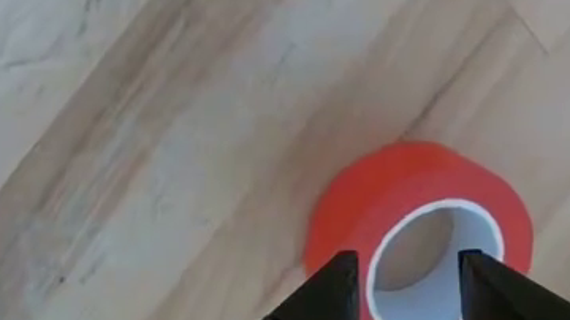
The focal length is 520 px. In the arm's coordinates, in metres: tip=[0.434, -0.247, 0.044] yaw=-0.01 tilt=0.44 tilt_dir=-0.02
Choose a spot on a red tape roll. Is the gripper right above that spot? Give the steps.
Red tape roll: at (414, 179)
Going straight down, the gripper lands at: (359, 222)
Gap right in the picture: about 0.015 m
Gap up in the picture: about 0.010 m
Picture right, in the arm's axes = (cos(yaw), sin(yaw)) = (cos(-0.01), sin(-0.01)) = (1.000, -0.010)
Picture up, in the arm's axes = (-sin(yaw), cos(yaw)) = (0.010, 1.000)
Move = gap right * picture right + gap up * picture up = 0.015 * (1.000, -0.010) + 0.010 * (0.010, 1.000) = (0.015, 0.010) m
New position = tip + move = (0.434, -0.247) + (0.015, 0.010) = (0.449, -0.237) m
Length of the move = sqrt(0.015^2 + 0.010^2) = 0.018 m
Lined up (within 0.02 m)? 0.018 < 0.02, so yes
